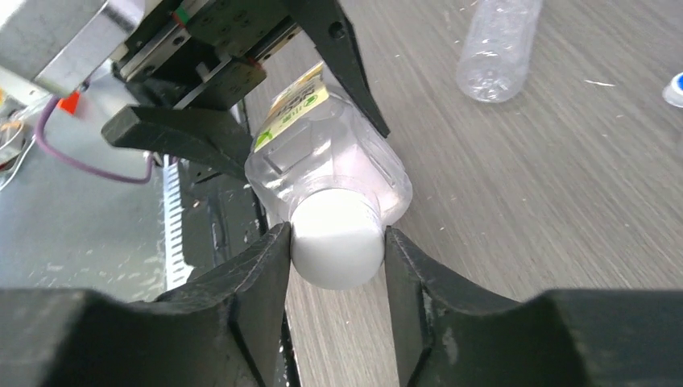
Suppose a gust pushed the bottle at 491,70 rightward in the camera's view. Would that bring it nearer to the bluish-white cap at 337,230 side to side? Return JSON.
Answer: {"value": "no"}
Suppose someone rolled the bluish-white cap at 337,230 directly at the bottle at 491,70. Would it head toward the right or left of the photo? Return JSON.
Answer: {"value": "right"}
If the photo were rotated 90 degrees clockwise, which would be further left: the bluish-white cap at 337,230 or the bottle at 491,70? Return JSON.
Answer: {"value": "the bluish-white cap"}
